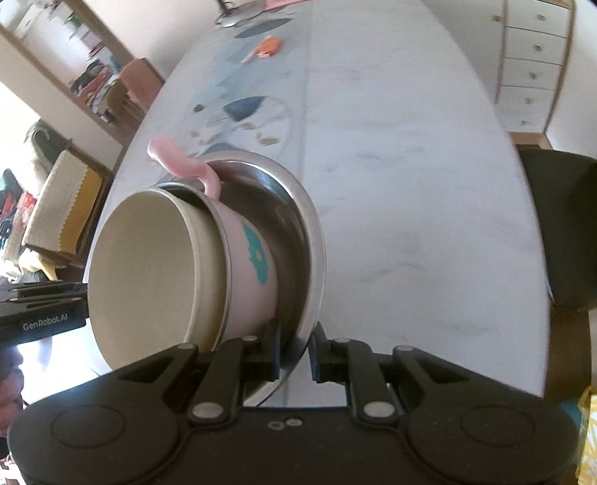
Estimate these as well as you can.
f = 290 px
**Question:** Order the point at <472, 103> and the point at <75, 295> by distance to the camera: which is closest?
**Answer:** the point at <75, 295>

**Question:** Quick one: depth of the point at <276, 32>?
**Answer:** 650 mm

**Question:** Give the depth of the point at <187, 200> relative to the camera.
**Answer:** 136 mm

